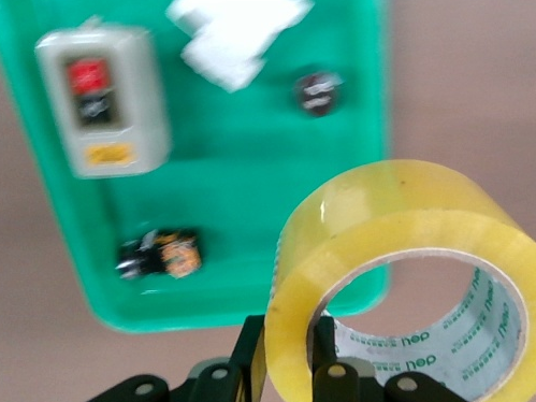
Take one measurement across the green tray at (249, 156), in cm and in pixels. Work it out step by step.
Real size ≈ 26.3 cm
Opposite edges: (24, 125), (387, 125)
Size in pixels = 387 − 24 = 363 px
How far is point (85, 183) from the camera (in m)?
0.33
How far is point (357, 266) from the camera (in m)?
0.13
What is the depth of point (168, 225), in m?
0.37
